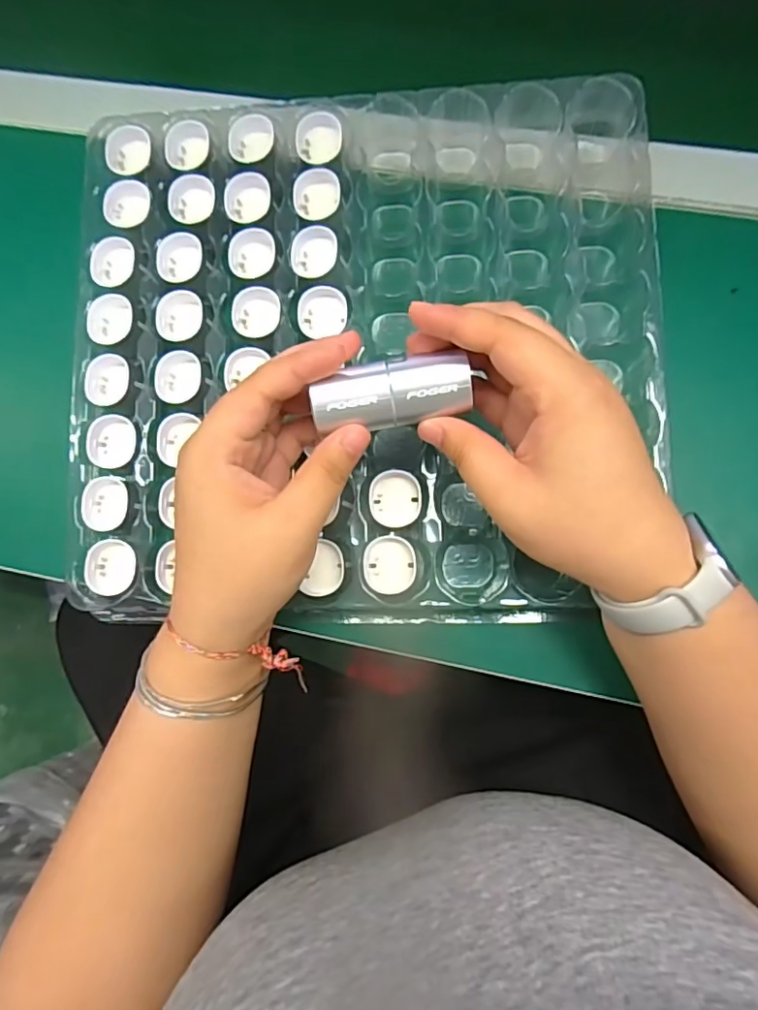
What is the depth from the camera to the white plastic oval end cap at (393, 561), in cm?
30.5
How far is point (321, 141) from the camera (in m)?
0.335
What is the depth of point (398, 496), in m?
0.307
